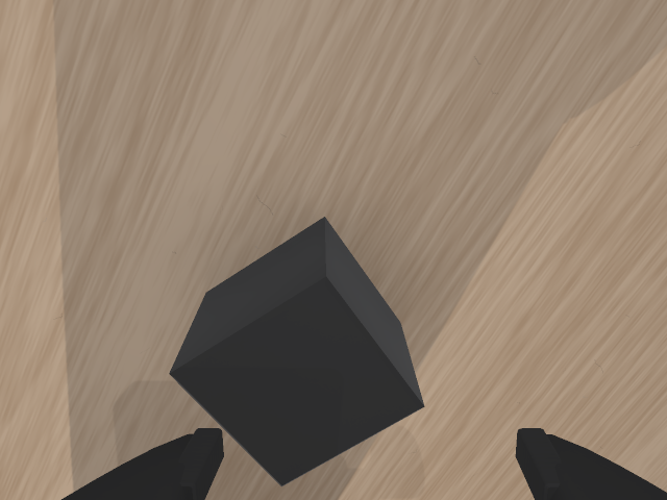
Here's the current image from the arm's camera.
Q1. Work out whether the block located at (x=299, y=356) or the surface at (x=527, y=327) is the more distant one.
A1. The surface at (x=527, y=327) is more distant.

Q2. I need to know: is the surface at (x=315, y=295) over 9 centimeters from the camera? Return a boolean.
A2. True

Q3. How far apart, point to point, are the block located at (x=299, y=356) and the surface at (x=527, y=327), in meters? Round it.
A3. Roughly 0.11 meters in a straight line.

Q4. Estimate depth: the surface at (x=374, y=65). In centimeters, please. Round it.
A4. Somewhere near 17 centimeters.

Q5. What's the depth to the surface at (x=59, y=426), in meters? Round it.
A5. I'd say 0.23 meters.

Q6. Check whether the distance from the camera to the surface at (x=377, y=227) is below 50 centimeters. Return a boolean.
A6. True

